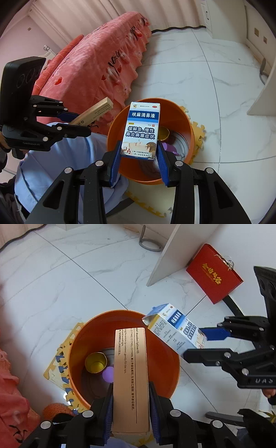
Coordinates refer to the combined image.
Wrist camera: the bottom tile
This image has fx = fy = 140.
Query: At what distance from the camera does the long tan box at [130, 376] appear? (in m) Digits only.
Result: 0.103
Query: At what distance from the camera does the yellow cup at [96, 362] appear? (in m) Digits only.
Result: 0.457
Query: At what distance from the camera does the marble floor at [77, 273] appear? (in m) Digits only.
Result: 0.740
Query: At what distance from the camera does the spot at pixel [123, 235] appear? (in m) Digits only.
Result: 1.043
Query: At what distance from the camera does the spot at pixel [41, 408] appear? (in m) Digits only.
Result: 0.428
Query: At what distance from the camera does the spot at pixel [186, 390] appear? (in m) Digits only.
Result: 0.639
